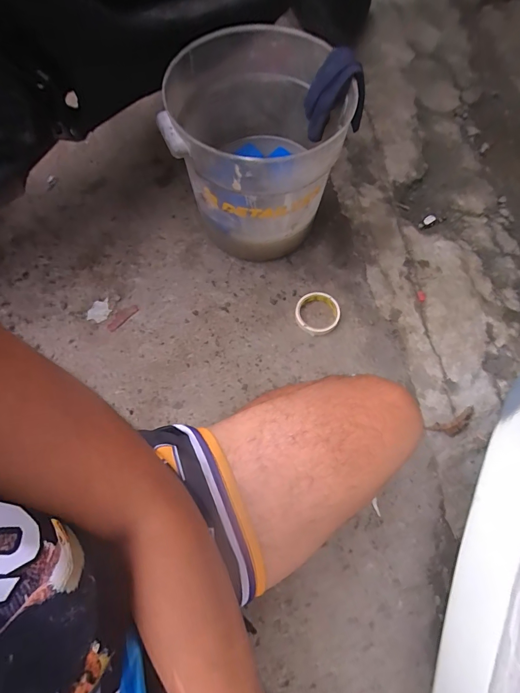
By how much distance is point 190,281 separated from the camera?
79.1 cm

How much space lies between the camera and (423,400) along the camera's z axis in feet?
2.234

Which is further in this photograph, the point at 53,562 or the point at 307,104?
the point at 307,104

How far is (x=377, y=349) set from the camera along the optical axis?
0.729m

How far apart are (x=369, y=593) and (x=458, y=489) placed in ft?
0.754

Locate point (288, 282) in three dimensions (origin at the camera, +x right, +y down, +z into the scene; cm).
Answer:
(6.3, -14.1, 78.9)

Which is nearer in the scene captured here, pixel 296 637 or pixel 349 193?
pixel 296 637

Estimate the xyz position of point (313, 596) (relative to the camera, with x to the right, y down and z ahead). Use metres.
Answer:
(0.086, 0.403, 0.578)

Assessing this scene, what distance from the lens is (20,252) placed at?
2.823 feet

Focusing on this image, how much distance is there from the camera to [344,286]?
782 mm

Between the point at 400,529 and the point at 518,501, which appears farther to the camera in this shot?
the point at 400,529

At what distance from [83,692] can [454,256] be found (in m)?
0.843

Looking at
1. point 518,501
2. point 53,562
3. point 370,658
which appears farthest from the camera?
point 370,658

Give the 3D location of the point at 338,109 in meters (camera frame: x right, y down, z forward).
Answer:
(0.130, -0.394, 0.596)

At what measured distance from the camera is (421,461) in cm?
64.4

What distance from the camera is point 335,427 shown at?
39.5 cm

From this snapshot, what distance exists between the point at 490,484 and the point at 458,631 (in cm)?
17.7

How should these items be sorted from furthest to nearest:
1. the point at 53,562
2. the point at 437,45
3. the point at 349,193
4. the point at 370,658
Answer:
the point at 437,45 → the point at 349,193 → the point at 370,658 → the point at 53,562

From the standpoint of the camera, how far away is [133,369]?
28.45 inches

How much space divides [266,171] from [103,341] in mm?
479

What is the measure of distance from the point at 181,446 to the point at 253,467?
92 mm

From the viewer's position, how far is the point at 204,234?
821 millimetres

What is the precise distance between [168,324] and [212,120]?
0.408 m
